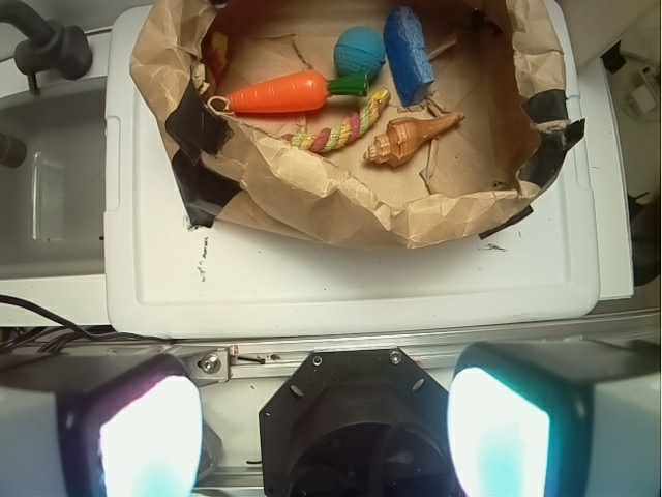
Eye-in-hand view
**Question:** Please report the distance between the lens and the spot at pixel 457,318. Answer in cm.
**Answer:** Around 26.6 cm.

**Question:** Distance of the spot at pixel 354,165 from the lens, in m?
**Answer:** Somewhere near 0.273 m.

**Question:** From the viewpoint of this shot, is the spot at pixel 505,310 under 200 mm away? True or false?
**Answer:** false

